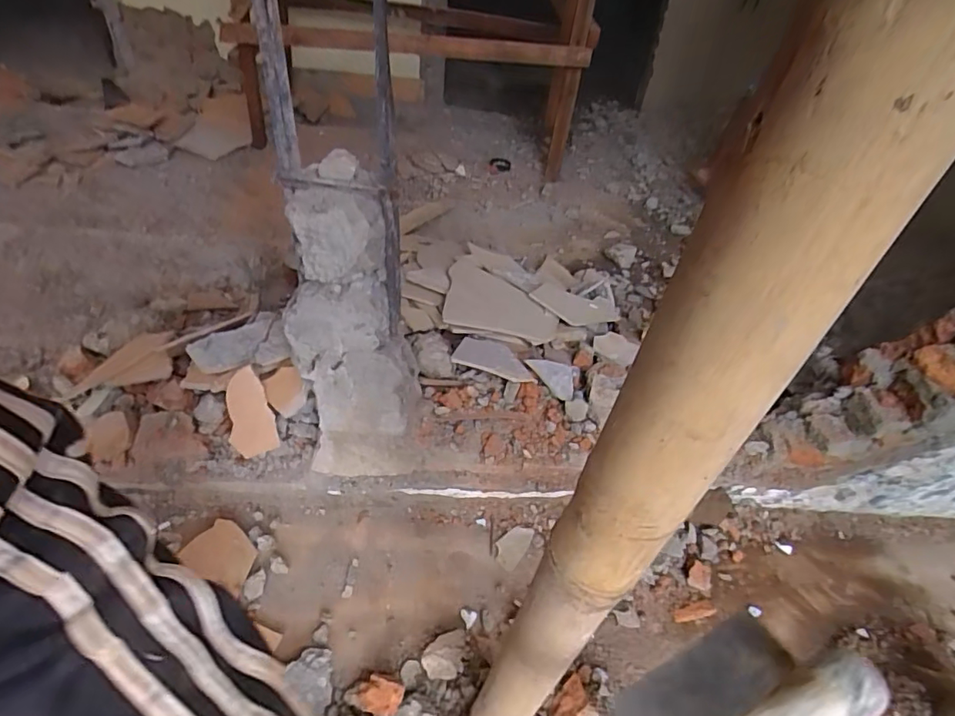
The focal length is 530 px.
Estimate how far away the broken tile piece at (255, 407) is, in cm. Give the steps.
Endpoints: (239, 368), (258, 456)
True span ≈ 15.1 cm
Span in pixels = sqrt((258 - 239)^2 + (456 - 368)^2) = 90 px
Depth = focal length * true span / span in pixels = 530 * 15.1 / 90 = 88.9 cm
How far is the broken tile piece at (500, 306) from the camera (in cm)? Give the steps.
Endpoints: (445, 297), (558, 320)
True span ≈ 25.1 cm
Span in pixels = sqrt((558 - 445)^2 + (320 - 297)^2) = 115 px
Depth = focal length * true span / span in pixels = 530 * 25.1 / 115 = 115.7 cm
